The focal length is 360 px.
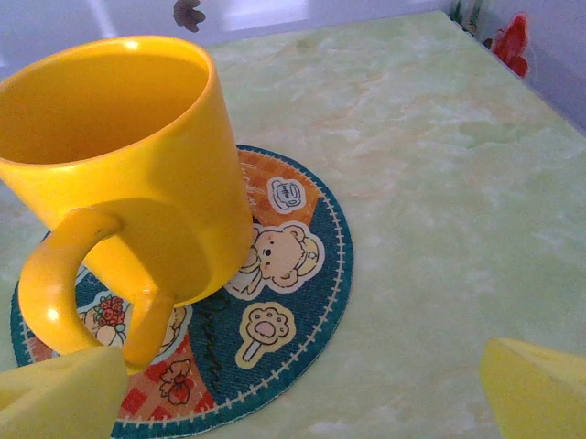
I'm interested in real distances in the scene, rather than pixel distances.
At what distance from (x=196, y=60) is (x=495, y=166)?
0.623 ft

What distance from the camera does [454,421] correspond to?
13.8 cm

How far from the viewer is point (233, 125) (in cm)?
27.3

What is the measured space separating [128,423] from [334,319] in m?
0.10

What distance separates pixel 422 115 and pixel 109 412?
0.26 meters

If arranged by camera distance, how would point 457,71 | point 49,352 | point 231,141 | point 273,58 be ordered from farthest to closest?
point 273,58
point 457,71
point 49,352
point 231,141

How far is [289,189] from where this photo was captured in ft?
0.73

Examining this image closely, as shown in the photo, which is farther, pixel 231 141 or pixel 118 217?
pixel 231 141

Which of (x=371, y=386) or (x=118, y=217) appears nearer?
(x=118, y=217)

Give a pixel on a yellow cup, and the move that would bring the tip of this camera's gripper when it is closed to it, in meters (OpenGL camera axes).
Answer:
(128, 174), offset (-0.050, 0.050, -0.010)

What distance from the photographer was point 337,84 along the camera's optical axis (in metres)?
0.30

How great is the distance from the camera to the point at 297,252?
7.53 inches

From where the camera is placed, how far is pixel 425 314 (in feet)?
0.55

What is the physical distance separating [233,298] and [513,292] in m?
0.14

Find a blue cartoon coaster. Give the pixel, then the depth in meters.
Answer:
(293, 302), 0.173 meters

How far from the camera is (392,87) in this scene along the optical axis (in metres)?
0.29

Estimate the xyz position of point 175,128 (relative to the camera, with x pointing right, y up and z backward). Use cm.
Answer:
(-3.6, 2.7, -10.5)

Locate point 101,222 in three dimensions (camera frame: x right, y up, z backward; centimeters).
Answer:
(-5.8, -0.1, -10.6)

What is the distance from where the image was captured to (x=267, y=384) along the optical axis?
0.15m
